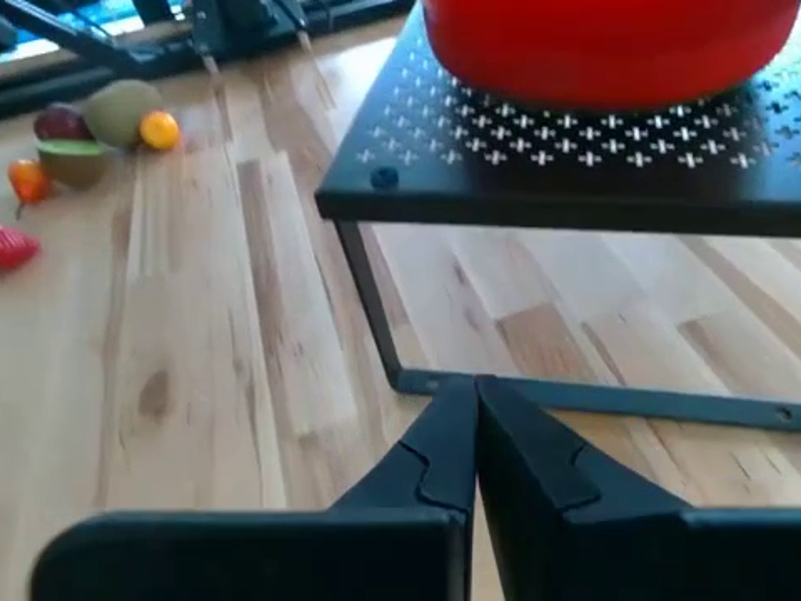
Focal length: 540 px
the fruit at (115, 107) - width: 44mm
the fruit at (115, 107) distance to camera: 478mm
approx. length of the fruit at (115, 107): 66mm
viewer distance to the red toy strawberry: 392mm
